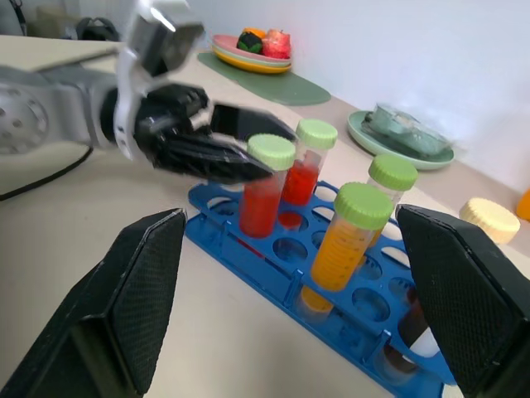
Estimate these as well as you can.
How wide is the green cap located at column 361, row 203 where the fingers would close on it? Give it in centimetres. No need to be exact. 3 centimetres, roughly.
